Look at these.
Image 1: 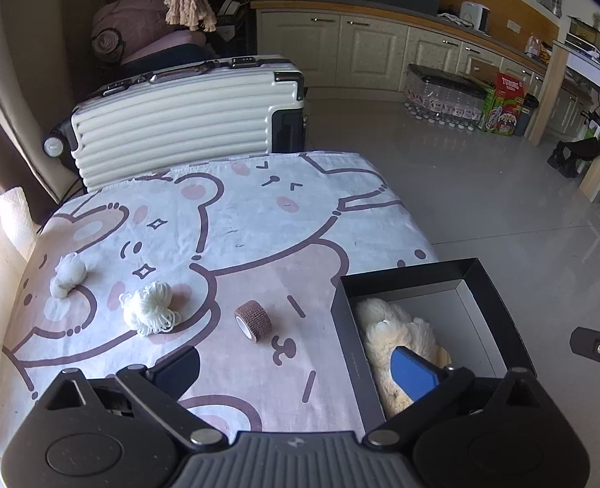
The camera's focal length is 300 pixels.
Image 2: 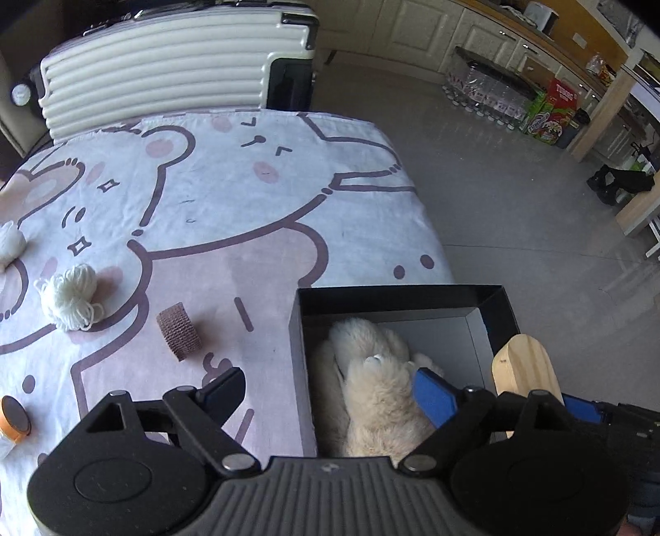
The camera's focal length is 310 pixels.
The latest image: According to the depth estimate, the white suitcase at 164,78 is 33.0 cm from the camera.
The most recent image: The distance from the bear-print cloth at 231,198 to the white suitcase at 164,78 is 26.2 cm.
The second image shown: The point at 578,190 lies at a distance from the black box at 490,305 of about 129.4 cm.
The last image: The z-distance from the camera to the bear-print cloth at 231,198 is 33.3 cm.
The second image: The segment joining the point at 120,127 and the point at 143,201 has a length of 20.6 cm.
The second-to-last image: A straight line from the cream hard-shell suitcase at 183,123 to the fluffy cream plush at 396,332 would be 50.8 cm long.
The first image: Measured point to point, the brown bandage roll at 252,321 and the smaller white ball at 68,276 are 29.8 cm apart.
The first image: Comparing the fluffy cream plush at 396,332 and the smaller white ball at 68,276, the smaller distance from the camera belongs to the fluffy cream plush.
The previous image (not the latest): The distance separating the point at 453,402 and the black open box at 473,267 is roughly 34.0 cm.
